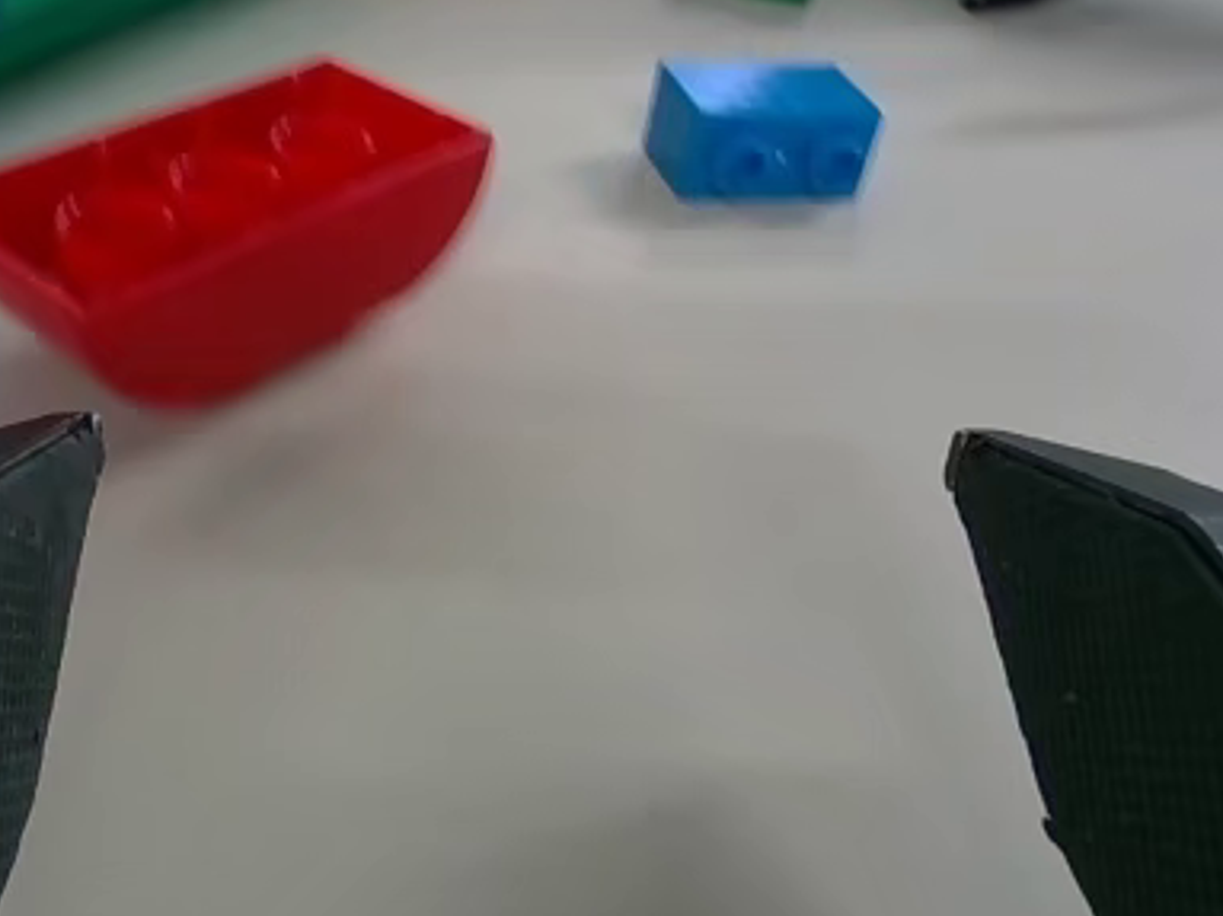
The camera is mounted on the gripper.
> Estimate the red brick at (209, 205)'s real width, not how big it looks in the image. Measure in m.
0.036 m.
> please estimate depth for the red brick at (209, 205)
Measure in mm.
149 mm.
